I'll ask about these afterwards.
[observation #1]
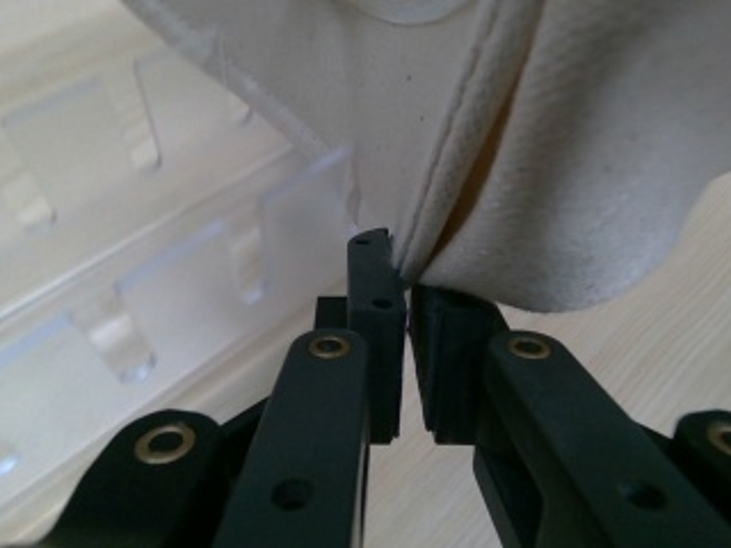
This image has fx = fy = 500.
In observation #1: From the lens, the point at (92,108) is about 149mm away.
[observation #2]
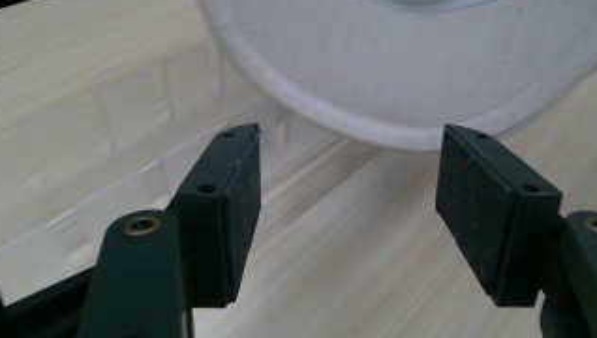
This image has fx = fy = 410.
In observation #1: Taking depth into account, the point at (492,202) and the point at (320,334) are 34mm apart.
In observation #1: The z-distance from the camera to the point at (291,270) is 159mm.
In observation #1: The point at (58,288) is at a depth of 181mm.
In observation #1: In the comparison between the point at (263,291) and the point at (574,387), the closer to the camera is the point at (574,387).
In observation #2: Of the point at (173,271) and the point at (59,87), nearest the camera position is the point at (173,271).
